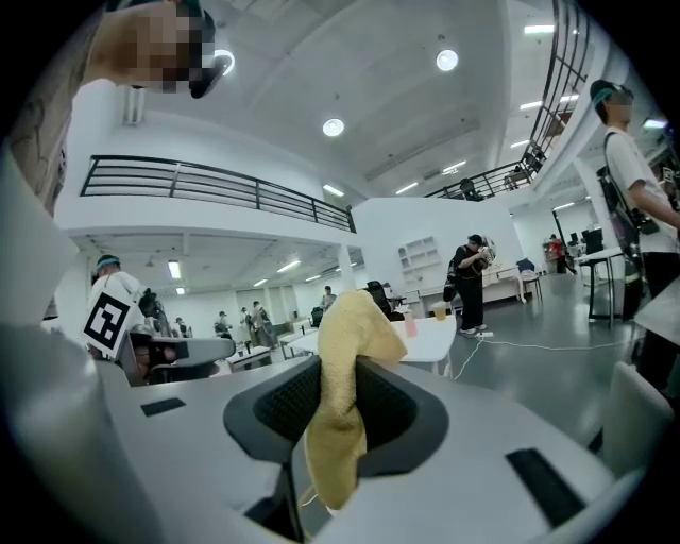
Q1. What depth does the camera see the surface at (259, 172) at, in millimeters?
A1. 2953

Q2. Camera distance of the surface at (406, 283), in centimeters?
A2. 380.5

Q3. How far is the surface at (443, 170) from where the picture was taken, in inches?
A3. 243.1

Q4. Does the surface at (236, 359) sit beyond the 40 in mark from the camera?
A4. Yes.

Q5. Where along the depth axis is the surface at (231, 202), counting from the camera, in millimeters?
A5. 2366

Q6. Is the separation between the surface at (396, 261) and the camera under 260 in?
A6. Yes.

